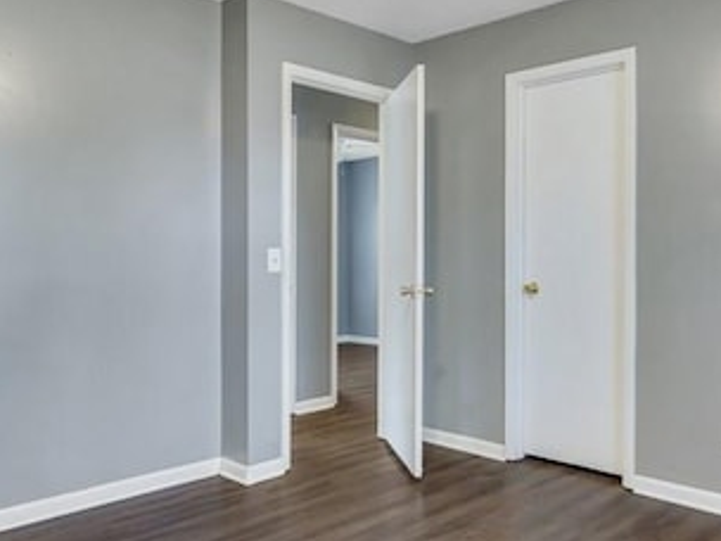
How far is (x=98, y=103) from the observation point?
10.8 ft

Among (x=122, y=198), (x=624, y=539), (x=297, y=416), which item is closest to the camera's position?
(x=624, y=539)

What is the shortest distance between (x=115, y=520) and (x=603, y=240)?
2619mm

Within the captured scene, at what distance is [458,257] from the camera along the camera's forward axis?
420cm

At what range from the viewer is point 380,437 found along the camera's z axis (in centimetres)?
446

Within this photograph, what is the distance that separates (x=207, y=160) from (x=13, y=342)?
127cm

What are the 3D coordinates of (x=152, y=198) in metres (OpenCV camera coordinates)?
(-0.99, -0.35, 3.49)

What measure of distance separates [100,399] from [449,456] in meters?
1.89

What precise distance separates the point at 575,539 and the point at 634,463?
72 cm

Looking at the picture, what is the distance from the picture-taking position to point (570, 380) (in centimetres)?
374

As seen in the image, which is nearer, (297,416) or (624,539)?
(624,539)

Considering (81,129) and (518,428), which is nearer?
(81,129)

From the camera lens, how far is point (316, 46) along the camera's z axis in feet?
12.7

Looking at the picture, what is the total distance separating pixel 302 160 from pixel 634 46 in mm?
2606

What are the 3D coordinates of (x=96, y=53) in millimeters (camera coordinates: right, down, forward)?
(-1191, -983, 3289)

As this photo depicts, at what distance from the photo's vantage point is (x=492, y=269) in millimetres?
4018

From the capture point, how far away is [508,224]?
3.90 meters

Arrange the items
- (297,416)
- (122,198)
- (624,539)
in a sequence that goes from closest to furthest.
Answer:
(624,539)
(122,198)
(297,416)

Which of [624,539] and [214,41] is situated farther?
[214,41]

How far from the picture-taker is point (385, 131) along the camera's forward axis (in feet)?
14.1

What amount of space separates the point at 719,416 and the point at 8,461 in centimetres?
304

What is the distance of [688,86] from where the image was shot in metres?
3.18

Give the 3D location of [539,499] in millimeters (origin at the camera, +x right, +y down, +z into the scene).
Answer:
(832, 1057, 3285)
